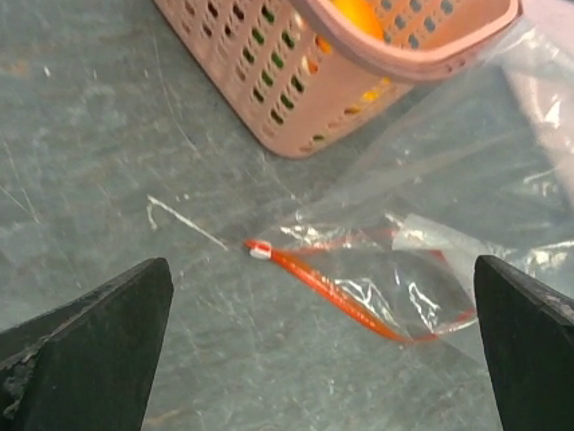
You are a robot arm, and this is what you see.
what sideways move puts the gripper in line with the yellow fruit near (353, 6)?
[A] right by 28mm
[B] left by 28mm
A

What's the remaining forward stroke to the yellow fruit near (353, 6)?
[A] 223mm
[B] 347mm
B

